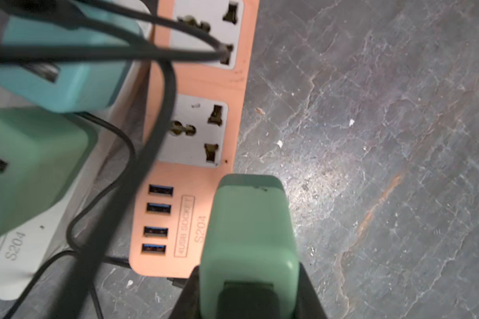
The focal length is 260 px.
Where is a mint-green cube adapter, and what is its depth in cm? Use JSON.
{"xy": [249, 254], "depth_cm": 7.0}
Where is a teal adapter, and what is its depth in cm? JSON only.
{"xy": [75, 87], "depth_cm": 8.5}
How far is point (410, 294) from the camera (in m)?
0.212
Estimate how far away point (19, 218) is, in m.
0.097
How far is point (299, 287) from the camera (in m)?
0.075
